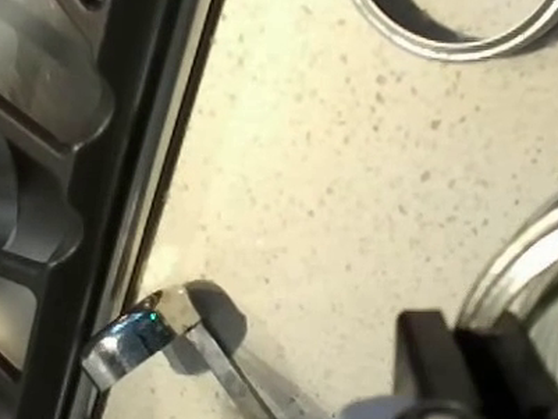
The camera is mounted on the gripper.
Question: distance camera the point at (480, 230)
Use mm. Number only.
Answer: 360

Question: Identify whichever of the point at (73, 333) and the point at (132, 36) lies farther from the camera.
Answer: point at (73, 333)

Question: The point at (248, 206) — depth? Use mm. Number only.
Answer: 417

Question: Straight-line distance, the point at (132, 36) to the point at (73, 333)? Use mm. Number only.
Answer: 149

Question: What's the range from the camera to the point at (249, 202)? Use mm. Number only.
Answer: 415

